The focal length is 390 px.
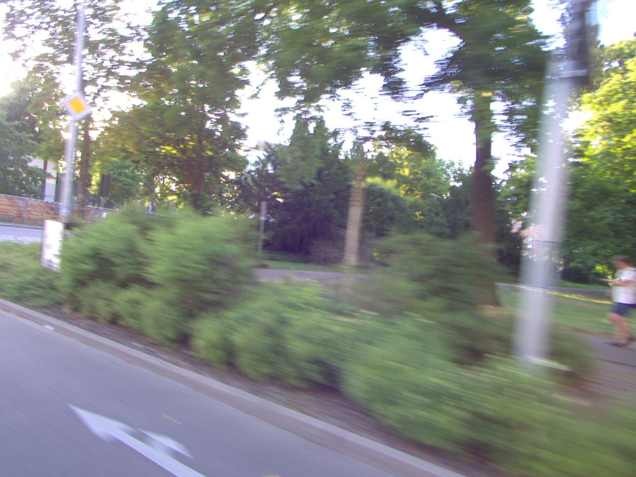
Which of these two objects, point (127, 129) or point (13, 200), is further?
point (13, 200)

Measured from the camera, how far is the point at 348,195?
24008 mm

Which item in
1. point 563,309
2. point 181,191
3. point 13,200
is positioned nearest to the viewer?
point 563,309

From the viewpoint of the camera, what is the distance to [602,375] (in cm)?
588

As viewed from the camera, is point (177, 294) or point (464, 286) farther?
point (464, 286)

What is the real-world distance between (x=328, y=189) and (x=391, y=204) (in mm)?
5908

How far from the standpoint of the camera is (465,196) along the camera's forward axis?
123 ft

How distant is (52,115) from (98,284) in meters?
7.35

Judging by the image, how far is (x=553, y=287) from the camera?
4155mm

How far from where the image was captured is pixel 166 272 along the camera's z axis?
182 inches

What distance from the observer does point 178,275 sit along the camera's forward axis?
4574 mm

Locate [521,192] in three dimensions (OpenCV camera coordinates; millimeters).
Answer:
(11507, -2479, 22862)

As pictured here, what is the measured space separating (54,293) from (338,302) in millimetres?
4611

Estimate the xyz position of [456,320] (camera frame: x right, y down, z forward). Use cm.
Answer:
(190, 109, 545)

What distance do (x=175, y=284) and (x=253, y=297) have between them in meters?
1.18

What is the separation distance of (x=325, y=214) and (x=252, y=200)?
20.6ft

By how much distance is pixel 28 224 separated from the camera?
3235cm

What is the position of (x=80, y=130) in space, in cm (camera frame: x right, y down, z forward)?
(-585, -255, 946)

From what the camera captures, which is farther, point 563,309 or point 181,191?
point 181,191

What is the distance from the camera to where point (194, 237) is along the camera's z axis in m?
4.58

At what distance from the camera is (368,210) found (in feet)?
98.6

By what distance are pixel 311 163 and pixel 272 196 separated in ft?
37.1

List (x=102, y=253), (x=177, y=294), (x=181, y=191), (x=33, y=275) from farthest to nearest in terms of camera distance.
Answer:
1. (x=181, y=191)
2. (x=33, y=275)
3. (x=102, y=253)
4. (x=177, y=294)
